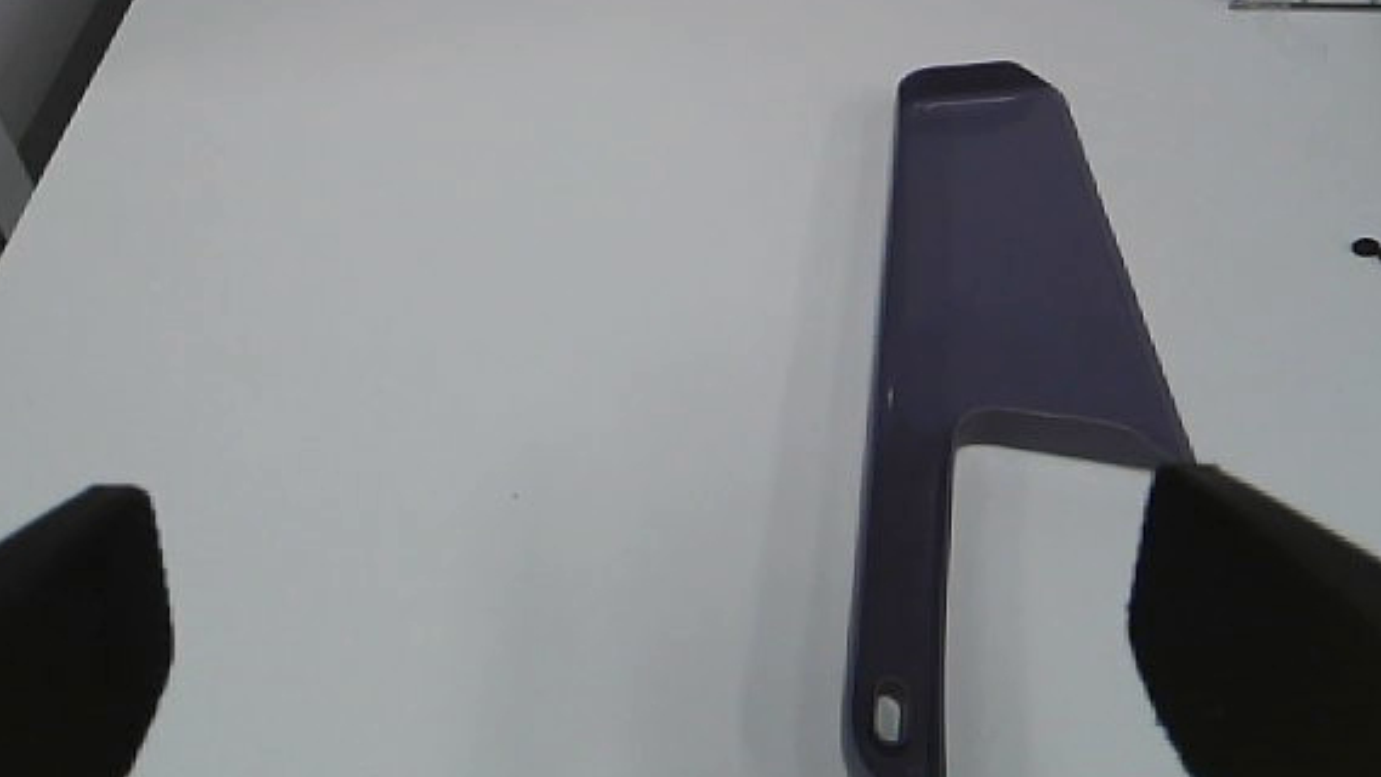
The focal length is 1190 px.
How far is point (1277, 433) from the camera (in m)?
0.454
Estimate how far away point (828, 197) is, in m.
0.538
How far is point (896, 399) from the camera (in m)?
0.452
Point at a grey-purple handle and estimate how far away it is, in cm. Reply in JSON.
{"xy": [1015, 343], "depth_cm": 47.3}
